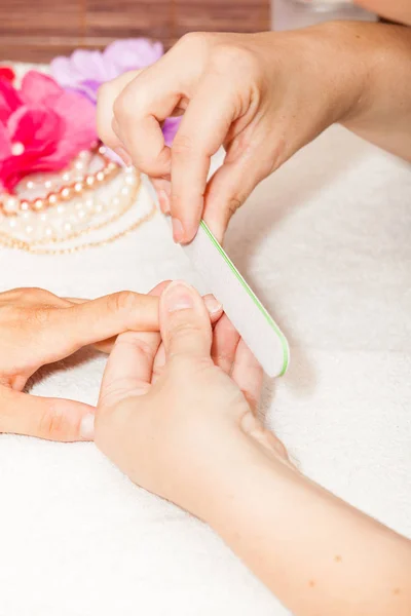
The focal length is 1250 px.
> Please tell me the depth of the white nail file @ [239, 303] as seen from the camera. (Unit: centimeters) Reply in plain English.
From the viewpoint of this photo, the white nail file @ [239, 303] is 65 cm away.
